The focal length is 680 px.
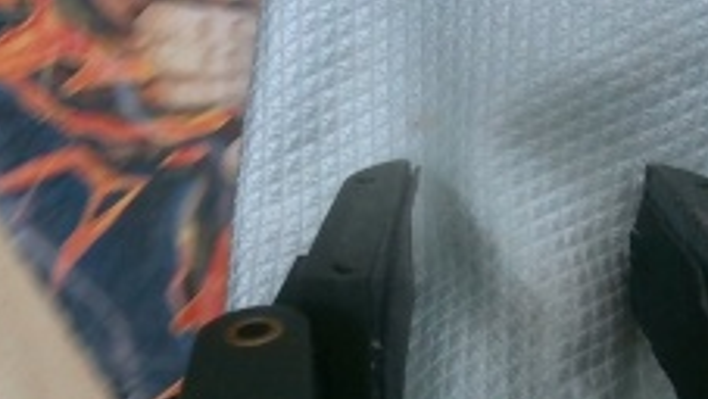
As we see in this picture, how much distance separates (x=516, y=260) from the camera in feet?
0.290

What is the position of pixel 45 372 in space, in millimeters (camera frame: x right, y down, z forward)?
(-50, 28, 122)

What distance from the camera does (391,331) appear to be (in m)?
0.073

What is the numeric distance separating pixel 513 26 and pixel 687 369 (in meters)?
0.051

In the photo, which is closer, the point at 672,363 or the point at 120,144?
the point at 672,363

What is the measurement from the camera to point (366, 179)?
89mm

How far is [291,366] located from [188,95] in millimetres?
76

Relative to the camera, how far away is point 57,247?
0.396 feet

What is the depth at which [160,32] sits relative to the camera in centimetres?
13.0

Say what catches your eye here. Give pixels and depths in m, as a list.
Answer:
- cloth [538,110]: 0.092 m
- cover [85,63]: 0.129 m

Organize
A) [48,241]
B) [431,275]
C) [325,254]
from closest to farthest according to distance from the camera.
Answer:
[325,254] < [431,275] < [48,241]

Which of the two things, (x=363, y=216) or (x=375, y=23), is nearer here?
(x=363, y=216)

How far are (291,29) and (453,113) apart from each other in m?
0.027

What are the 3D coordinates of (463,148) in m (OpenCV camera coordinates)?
(0.016, -0.007, 0.094)

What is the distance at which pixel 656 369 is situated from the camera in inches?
3.31

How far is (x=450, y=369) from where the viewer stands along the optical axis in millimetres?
89

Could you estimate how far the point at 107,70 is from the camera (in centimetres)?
12.8

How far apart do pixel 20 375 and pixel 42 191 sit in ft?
0.099
